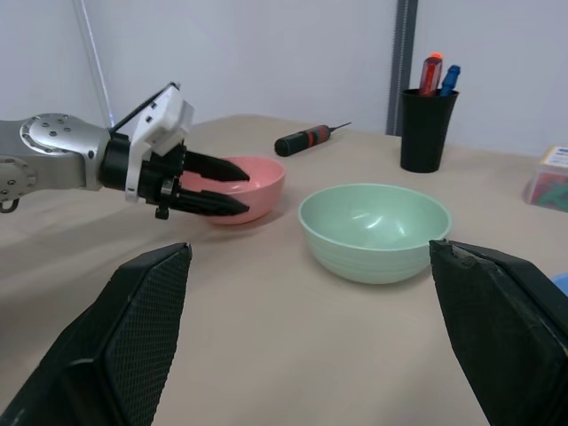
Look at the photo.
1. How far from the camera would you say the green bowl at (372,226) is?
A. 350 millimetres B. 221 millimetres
A
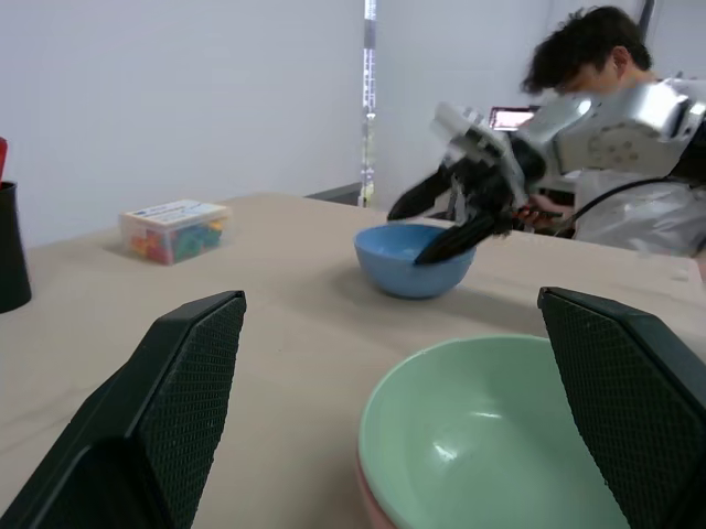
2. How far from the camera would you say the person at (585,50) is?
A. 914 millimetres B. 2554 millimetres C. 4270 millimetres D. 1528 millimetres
A
